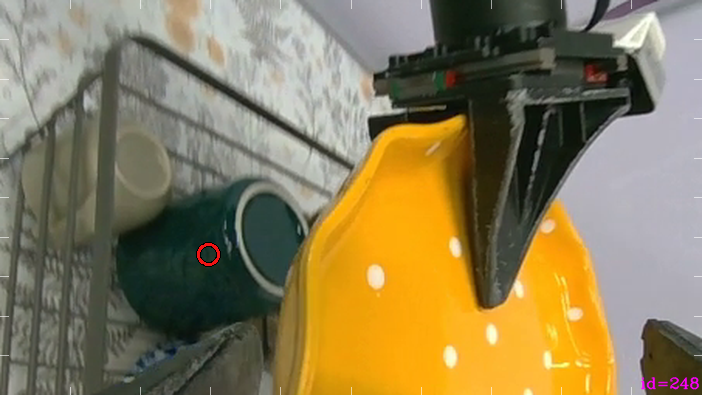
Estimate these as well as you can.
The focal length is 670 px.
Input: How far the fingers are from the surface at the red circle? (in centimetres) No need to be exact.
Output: 26 centimeters
